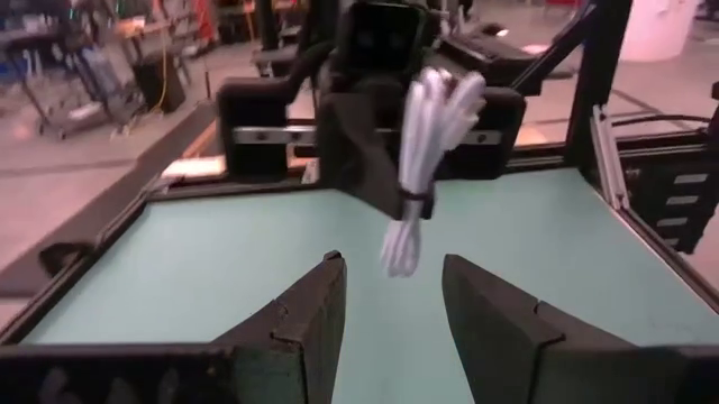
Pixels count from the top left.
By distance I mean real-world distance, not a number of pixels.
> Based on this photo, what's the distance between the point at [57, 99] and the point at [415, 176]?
494.6 cm
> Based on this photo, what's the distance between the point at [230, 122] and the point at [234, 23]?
545.5 cm
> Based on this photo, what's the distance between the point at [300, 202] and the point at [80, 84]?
448.5 cm
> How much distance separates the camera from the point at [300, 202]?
60.2 cm
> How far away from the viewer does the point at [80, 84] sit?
379.7 cm
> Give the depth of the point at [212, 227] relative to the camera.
57.4 cm
